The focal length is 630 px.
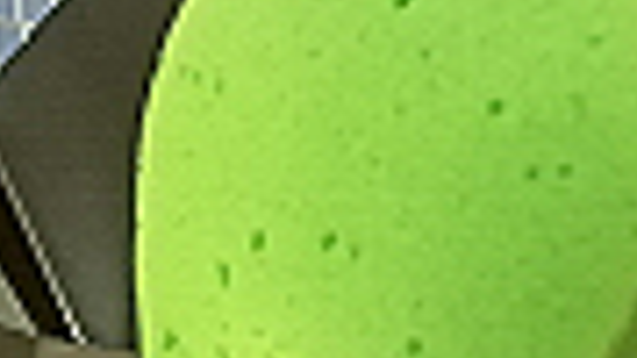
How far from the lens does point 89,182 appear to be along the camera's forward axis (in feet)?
1.445

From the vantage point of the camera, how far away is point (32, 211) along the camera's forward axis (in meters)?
0.469

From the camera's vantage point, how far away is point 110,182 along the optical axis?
0.432 m

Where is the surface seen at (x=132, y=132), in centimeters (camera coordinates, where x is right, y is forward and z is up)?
(-12.5, 41.7, 3.1)

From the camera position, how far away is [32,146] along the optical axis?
1.517ft

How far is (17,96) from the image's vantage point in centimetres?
46.4

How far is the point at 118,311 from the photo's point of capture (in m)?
0.446

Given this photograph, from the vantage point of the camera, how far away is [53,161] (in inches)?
17.90

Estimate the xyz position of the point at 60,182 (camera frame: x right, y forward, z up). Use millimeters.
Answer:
(-190, 453, -3)

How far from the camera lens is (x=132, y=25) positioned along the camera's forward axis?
358mm

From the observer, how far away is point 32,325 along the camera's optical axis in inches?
17.55
